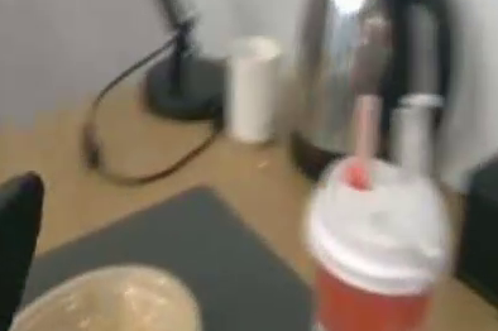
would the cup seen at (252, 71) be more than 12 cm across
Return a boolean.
false
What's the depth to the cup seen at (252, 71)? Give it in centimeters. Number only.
81.1
